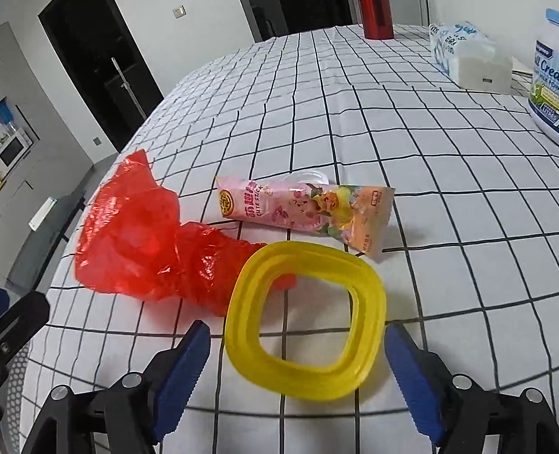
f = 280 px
Can you tell if point (118, 247) is closer to the camera than the snack wrapper at (305, 211)? (Y/N) Y
Which is more close to camera, point (468, 198) or point (230, 437)? point (230, 437)
depth of the red bag at (148, 241) approx. 14.0 cm
In three-dimensional space, how far apart are the snack wrapper at (305, 211) and point (108, 93)? approx. 317.0 cm
Of point (108, 93) and the checked tablecloth at (475, 223), which one is farther from the camera? point (108, 93)
distance from camera to point (381, 193)? approx. 14.3 cm
